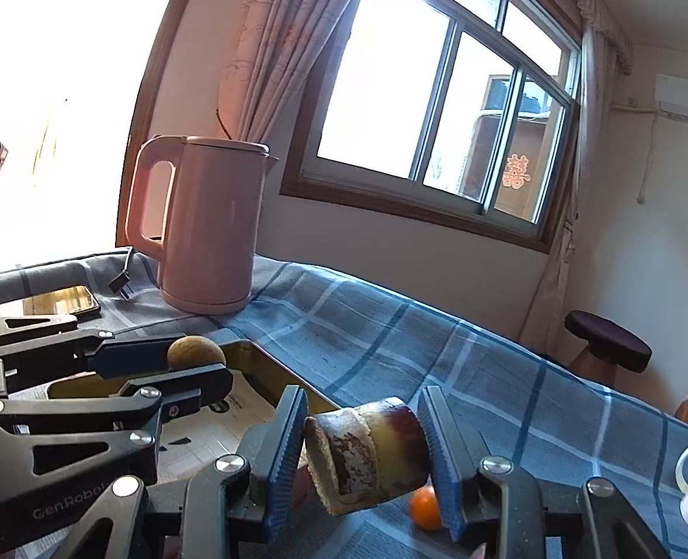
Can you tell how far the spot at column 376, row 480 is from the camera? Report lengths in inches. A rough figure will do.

~3in

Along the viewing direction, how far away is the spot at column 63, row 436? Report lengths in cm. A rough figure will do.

~7cm

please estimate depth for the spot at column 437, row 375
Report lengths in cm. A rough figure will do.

~40cm

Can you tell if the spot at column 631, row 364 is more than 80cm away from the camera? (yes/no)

yes

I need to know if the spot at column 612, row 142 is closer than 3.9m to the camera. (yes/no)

yes

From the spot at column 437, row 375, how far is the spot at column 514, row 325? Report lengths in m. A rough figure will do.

~2.10m

